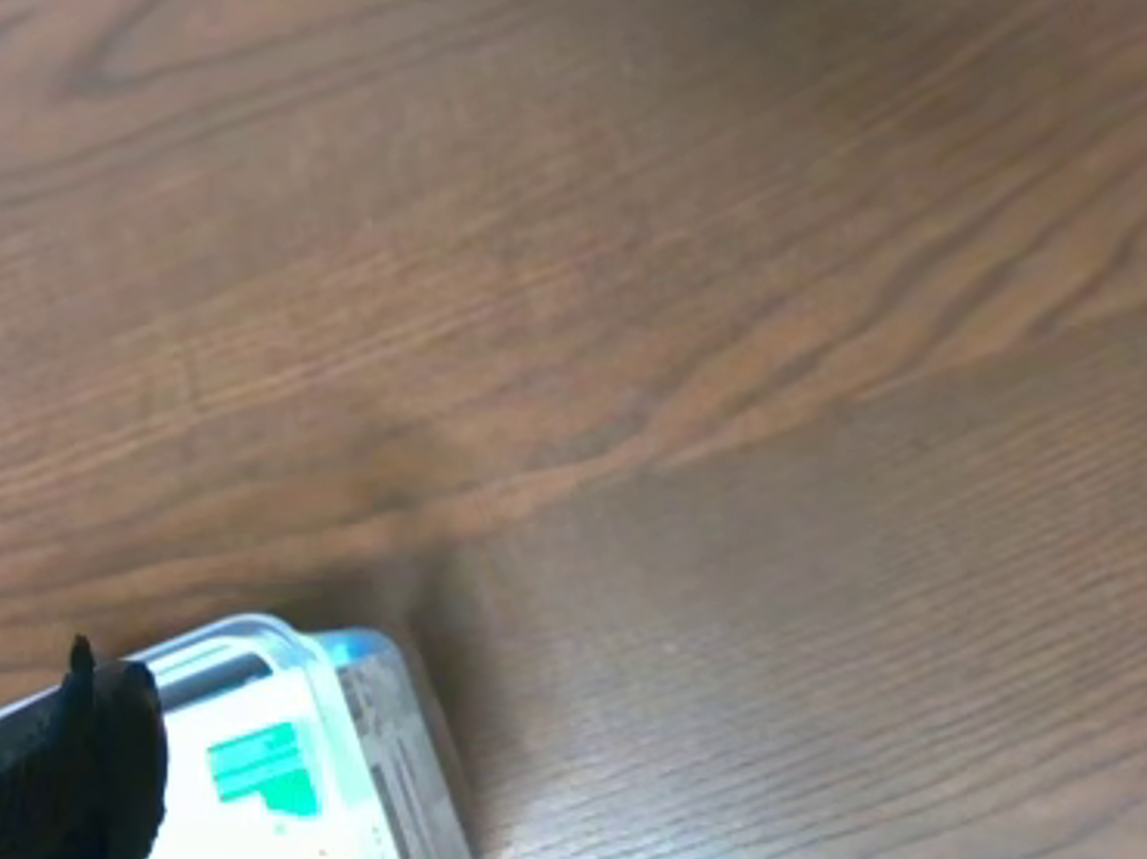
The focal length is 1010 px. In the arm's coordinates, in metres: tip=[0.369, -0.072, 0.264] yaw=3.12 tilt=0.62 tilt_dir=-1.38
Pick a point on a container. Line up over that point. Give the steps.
Container: pixel (314, 848)
Going straight down, the gripper lands at: (777, 615)
Error right in the picture ≈ -0.148 m
Error up in the picture ≈ -0.074 m
Picture right, in the arm's axes = (cos(yaw), sin(yaw)) = (cos(3.12), sin(3.12)) = (-1.000, 0.022)
Picture up, in the arm's axes = (-sin(yaw), cos(yaw)) = (-0.022, -1.000)
Move = error right × picture right + error up × picture up = -0.148 × (-1.000, 0.022) + (-0.074) × (-0.022, -1.000) = (0.150, 0.071) m
Target = tip + move = (0.369, -0.072) + (0.150, 0.071) = (0.519, -0.001) m
Length of the move = √(0.150² + 0.071²) = 0.166 m
Lined up before moving (within 0.02 m)? 0.166 ≥ 0.02, so no
